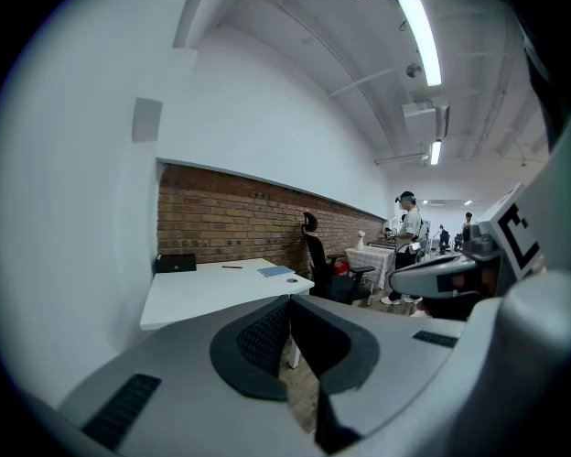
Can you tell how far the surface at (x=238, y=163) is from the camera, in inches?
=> 35.2 inches
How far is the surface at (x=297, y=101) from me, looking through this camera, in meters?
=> 1.200 meters
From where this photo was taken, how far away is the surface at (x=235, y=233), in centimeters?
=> 106.6 centimeters
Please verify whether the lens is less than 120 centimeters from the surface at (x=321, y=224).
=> No
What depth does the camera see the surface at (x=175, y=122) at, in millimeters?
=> 580 millimeters
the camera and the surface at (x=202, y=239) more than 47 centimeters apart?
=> Yes
